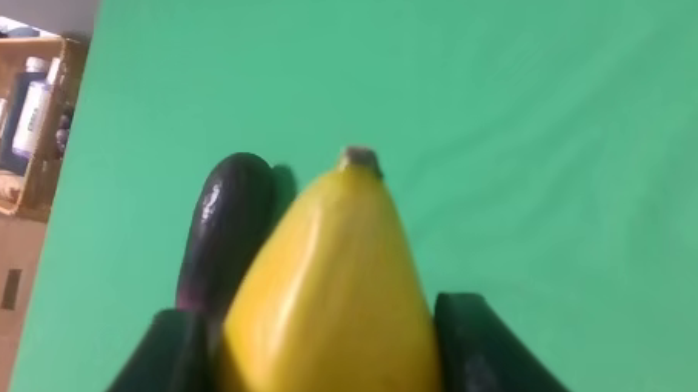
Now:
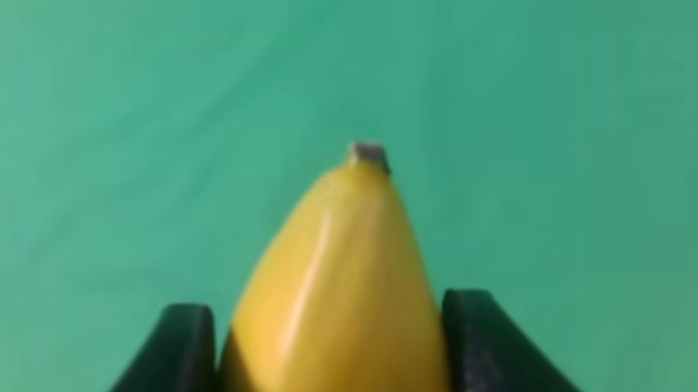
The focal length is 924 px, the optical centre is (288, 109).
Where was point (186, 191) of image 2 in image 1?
[539, 203]
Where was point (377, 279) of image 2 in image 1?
moved
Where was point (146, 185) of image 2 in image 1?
[496, 198]
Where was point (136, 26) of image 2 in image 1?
[480, 47]
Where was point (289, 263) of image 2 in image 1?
moved
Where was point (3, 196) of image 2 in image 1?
hidden
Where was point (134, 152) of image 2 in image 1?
[482, 167]
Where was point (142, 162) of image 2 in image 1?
[490, 176]
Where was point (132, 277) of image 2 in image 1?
[484, 288]
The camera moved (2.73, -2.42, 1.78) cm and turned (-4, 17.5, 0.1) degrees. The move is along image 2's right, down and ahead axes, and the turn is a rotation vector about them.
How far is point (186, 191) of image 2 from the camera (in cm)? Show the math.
Same point in image 1: (539, 203)
Lens distortion: small
Corrected for the turn = (539, 203) rotated by (4, -17.5, -0.1) degrees = (250, 135)
Parallax in x = 250 - 186 = 64 px
Pixels from centre = 250 - 288 = -38 px
Depth = (focal length * move right - pixels from centre * move ahead) / parallax = (924 * 2.73 - (-38) * 1.78) / 64 = (2522.52 - (-67.64)) / 64 = 2590.16 / 64 = 40.5 cm
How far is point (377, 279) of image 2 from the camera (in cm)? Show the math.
Same point in image 1: it moved, so can't triangulate
Depth: about 10.2 cm
